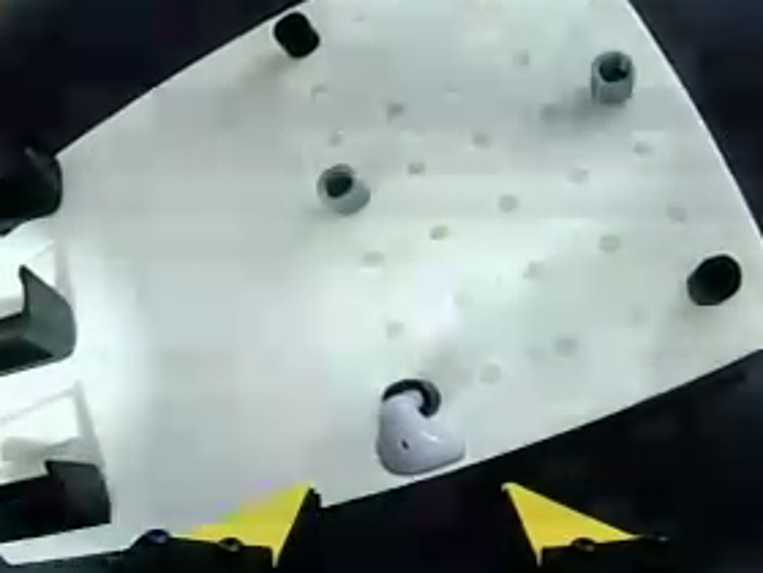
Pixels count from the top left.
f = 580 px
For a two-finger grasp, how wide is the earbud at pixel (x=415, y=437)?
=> 1.4 cm.
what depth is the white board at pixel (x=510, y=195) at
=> 15.0 cm.
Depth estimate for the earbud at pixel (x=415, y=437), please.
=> 11.6 cm.
